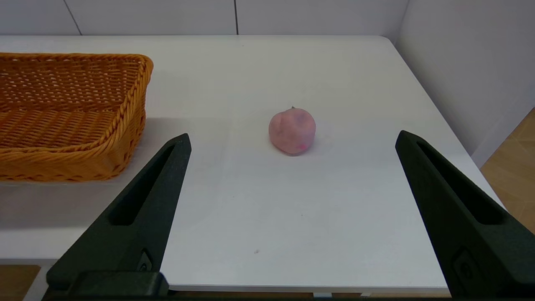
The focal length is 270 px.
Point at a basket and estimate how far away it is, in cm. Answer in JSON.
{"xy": [71, 113], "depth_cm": 44.8}
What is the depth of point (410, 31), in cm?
62.4
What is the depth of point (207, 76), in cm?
56.0
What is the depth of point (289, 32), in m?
0.691
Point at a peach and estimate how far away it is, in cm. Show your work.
Location: (291, 131)
Opposite edges: (287, 154), (296, 108)
Span in pixels = sqrt((296 - 287)**2 + (154 - 108)**2) = 47 px
True span ~ 6.7 cm
Depth = focal length * true span / span in pixels = 270 * 6.7 / 47 = 38.5 cm
